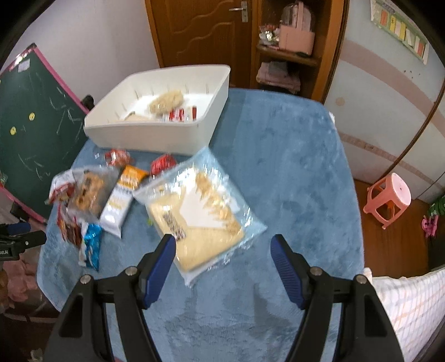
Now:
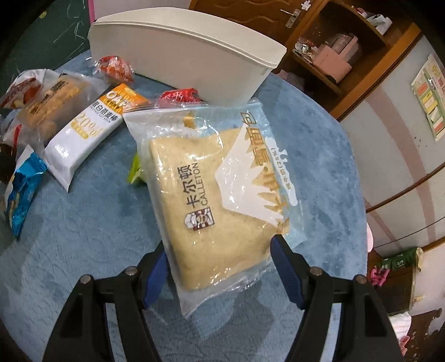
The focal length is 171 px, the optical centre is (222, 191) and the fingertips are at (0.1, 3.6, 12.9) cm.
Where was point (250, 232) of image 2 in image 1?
[209, 235]
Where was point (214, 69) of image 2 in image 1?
[170, 137]
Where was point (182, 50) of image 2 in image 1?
[147, 132]
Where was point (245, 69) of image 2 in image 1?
[185, 131]
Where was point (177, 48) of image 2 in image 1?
[144, 132]
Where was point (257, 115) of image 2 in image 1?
[202, 162]
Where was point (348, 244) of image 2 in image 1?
[326, 219]
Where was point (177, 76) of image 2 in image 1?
[155, 146]
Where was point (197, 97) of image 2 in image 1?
[171, 159]
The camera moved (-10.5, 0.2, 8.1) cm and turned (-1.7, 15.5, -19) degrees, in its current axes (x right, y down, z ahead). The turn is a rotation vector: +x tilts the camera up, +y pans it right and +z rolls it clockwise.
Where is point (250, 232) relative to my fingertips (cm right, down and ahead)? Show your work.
Match in image 1: (209, 235)
Lens distortion: small
Corrected for the turn = (209, 235) rotated by (1.7, -15.5, 19) degrees = (147, 218)
Disparity in x = 147 - 250 = -103 px
Pixels from centre = 147 - 222 = -75 px
Depth = (focal length · move right - pixels from centre · move ahead) / disparity = (171 · (-10.5) - (-75) · 8.1) / (-103) = (-1795.5 - (-607.5)) / (-103) = -1188 / (-103) = 11.5 cm
Right of the camera = (x - centre x) · depth / focal length = (250 - 222) · 11.5 / 171 = 1.9 cm
Down from the camera = (y - centre y) · depth / focal length = (232 - 191) · 11.5 / 171 = 2.8 cm
Offset = (right, down, depth) - fingertips = (1.9, 2.8, 11.5) - (0.1, 3.6, 12.9) = (1.8, -0.8, -1.4) cm
Between the fingers? maybe
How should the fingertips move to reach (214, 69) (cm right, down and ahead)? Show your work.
Match in image 1: (170, 137)
Lens distortion: large, but it mostly cancels out here
Corrected for the turn = (170, 137) rotated by (1.7, -15.5, 19) degrees = (139, 101)
Disparity in x = 139 - 214 = -75 px
Pixels from centre = 139 - 222 = -83 px
Depth = (focal length · move right - pixels from centre · move ahead) / disparity = (171 · (-10.5) - (-83) · 8.1) / (-75) = (-1795.5 - (-672.3)) / (-75) = -1123.2 / (-75) = 15.0 cm
Right of the camera ≈ -1.0 cm
Down from the camera ≈ -13.2 cm
Offset = (right, down, depth) - fingertips = (-1.0, -13.2, 15.0) - (0.1, 3.6, 12.9) = (-1.1, -16.8, 2.1) cm
Between the fingers? no
